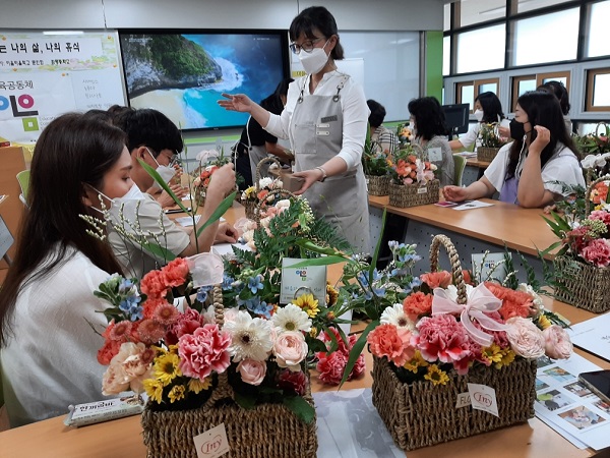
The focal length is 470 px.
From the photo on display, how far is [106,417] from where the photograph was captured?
3.59ft

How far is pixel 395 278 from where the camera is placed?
1.09 meters

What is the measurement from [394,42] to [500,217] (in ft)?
16.7

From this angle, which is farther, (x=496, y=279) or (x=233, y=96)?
(x=233, y=96)

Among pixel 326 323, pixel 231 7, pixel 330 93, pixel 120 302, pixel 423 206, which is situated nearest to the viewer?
pixel 120 302

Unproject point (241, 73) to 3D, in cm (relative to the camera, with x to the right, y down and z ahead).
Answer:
(-82, -201, 603)

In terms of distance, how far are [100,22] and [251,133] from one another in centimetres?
256

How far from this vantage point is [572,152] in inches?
105

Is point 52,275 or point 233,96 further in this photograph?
point 233,96

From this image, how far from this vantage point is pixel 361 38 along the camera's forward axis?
668cm

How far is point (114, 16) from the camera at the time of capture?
5246 mm

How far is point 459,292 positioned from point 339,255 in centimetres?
25

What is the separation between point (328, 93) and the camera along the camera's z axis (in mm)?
2572

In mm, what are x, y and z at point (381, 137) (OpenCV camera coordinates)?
(740, -877, 4492)

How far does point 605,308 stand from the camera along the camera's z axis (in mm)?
1496

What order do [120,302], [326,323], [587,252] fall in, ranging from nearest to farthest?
[120,302]
[326,323]
[587,252]

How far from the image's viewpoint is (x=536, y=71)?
645 centimetres

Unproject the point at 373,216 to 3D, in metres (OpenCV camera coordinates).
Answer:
(0.53, -0.10, 3.58)

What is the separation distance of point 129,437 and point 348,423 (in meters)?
0.49

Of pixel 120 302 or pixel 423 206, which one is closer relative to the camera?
pixel 120 302

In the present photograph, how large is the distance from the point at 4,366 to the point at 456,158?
3.50m

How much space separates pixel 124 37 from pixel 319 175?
4.27m

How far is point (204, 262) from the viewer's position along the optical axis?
870mm
